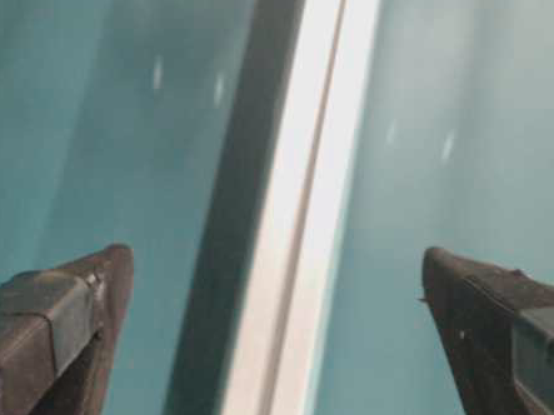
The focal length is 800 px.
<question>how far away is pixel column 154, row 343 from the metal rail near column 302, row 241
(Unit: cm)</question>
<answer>approximately 7.7 centimeters</answer>
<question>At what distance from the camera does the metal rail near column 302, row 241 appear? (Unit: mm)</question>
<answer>approximately 350 millimeters</answer>
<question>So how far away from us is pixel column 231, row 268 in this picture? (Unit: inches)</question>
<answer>approximately 13.7 inches</answer>
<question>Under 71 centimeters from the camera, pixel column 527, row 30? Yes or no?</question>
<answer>yes</answer>
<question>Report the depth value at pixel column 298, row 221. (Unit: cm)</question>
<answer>approximately 35.3 centimeters</answer>
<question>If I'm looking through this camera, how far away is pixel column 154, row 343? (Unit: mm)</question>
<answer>approximately 335 millimeters</answer>
